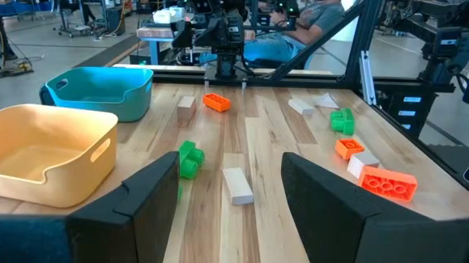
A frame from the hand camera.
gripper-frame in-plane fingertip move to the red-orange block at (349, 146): Right by 22.2 cm; down by 13.9 cm.
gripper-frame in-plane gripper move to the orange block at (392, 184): Right by 24.0 cm; down by 15.3 cm.
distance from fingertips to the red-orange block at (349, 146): 40.2 cm.
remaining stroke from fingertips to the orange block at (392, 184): 21.3 cm.
